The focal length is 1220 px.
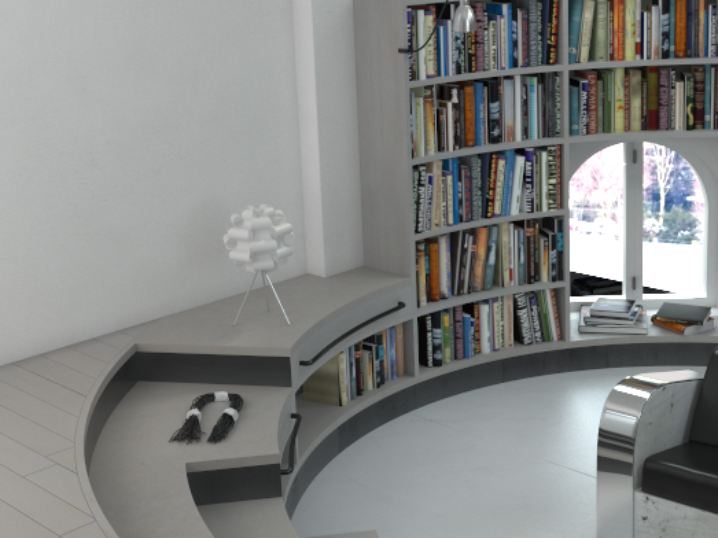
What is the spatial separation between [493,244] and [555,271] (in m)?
0.39

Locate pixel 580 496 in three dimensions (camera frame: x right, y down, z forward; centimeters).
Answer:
(93, 96, 526)

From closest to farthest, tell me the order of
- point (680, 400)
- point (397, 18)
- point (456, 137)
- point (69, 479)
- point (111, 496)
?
point (69, 479) → point (111, 496) → point (680, 400) → point (397, 18) → point (456, 137)

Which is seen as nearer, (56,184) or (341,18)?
(56,184)

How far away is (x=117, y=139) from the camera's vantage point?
5253 mm

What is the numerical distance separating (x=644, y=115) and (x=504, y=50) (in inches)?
34.5

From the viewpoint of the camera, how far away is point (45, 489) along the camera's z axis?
3.92 meters

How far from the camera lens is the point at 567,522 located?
16.6 ft

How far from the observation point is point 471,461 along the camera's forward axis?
221 inches

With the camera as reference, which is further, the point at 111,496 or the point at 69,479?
the point at 111,496

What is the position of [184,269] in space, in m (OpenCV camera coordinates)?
(-0.81, 0.00, 5.64)

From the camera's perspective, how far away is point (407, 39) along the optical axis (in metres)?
5.74

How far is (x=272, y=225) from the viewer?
5.32 m

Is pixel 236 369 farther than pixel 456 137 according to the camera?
No

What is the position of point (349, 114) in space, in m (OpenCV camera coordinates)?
(-0.05, -0.77, 6.04)

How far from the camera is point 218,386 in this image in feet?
17.1

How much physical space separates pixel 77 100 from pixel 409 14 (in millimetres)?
1655

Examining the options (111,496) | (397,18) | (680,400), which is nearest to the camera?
(111,496)

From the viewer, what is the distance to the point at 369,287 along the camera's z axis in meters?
5.91

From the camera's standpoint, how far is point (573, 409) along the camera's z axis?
615 cm

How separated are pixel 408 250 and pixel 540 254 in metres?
0.87

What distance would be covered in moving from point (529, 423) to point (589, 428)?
29cm

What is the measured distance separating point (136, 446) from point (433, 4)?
2717 mm
